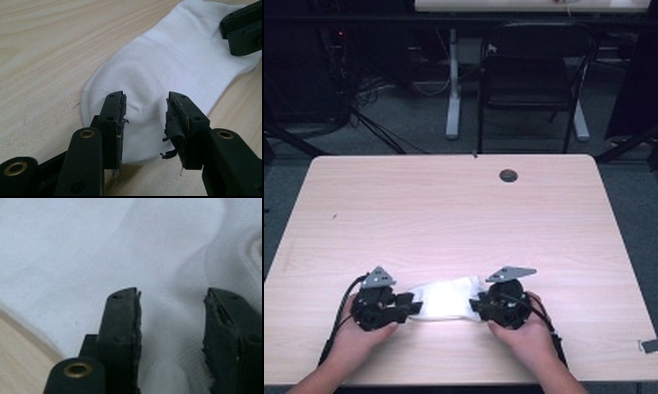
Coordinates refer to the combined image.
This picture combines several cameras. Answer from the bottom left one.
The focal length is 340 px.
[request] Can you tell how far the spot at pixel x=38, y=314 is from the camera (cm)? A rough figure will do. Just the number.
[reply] 13
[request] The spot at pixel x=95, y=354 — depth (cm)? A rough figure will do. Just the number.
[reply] 8
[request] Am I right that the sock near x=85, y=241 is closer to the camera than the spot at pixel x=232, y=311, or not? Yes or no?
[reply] no
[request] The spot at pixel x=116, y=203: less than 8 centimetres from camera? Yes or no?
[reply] no
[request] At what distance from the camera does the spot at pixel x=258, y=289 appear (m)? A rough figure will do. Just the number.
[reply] 0.09
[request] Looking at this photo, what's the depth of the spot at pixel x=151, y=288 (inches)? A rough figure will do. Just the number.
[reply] 4
